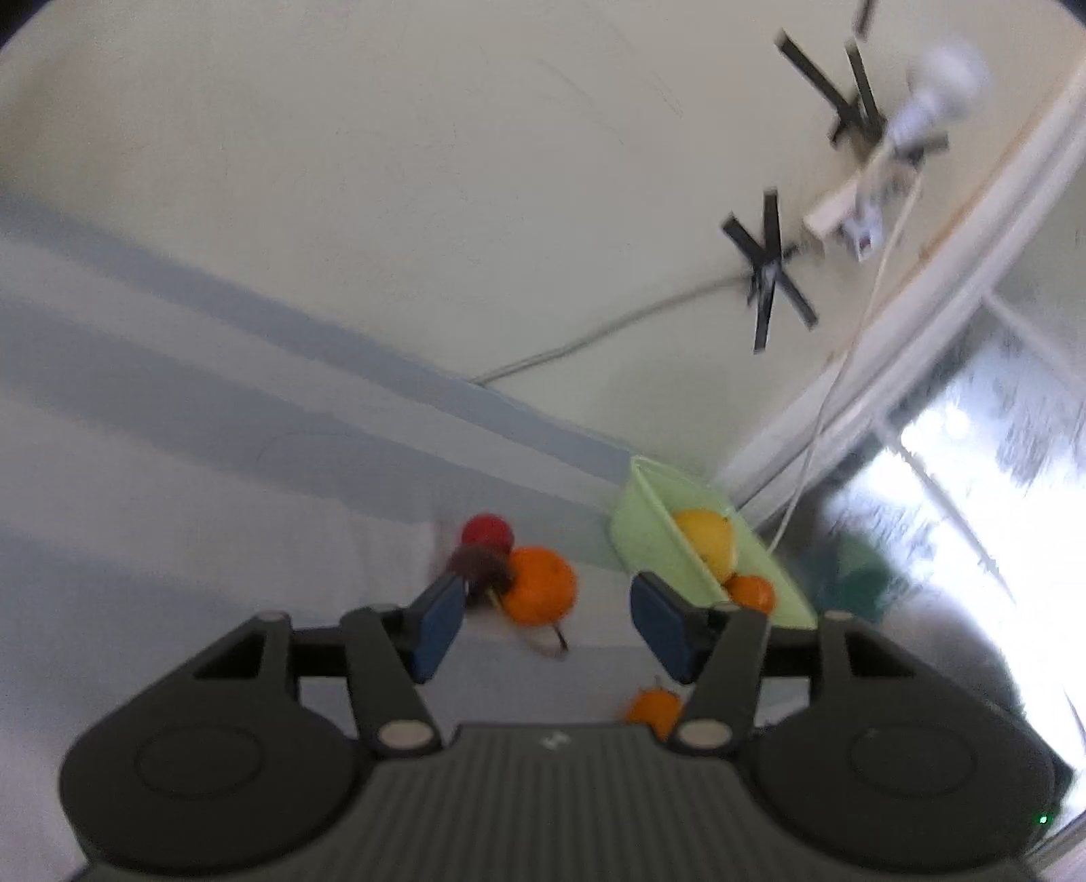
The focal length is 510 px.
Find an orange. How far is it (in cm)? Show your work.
Position in the image: (541, 595)
Endpoints: (533, 626), (547, 550)
Span in pixels = √((547 − 533)² + (626 − 550)²) = 77 px
Real span ≈ 3.6 cm
Distance from the camera = focal length × real span / span in pixels = 510 × 3.6 / 77 = 23.8 cm
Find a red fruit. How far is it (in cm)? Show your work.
Position in the image: (488, 531)
Endpoints: (465, 525), (513, 538)
Span in pixels = √((513 − 465)² + (538 − 525)²) = 50 px
Real span ≈ 2.4 cm
Distance from the camera = focal length × real span / span in pixels = 510 × 2.4 / 50 = 24.5 cm
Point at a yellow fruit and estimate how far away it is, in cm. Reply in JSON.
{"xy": [706, 531], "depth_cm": 34.6}
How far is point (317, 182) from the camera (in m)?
0.26
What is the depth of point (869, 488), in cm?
60.5
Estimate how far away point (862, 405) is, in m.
0.62
